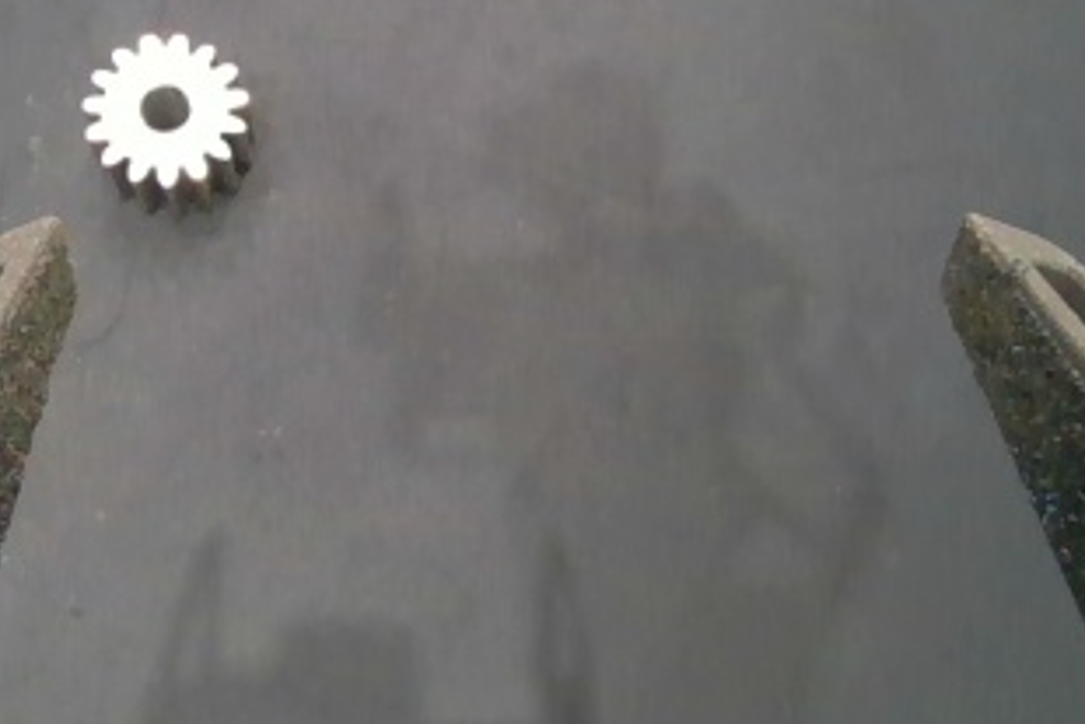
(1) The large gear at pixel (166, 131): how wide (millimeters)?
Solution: 48 mm
